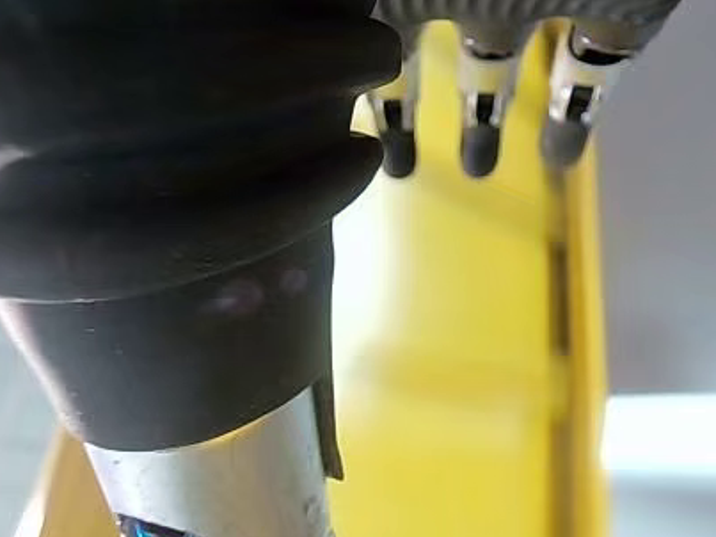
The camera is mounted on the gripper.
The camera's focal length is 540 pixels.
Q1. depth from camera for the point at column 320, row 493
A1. ~4.0in

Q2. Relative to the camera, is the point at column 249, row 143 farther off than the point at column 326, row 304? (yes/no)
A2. no

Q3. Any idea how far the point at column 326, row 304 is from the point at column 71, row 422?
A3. ~1.5in

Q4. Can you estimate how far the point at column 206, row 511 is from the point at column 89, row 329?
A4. ~1.4in

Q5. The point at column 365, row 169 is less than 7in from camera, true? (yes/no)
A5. yes

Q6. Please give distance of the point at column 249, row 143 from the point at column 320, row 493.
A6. ~2.7in

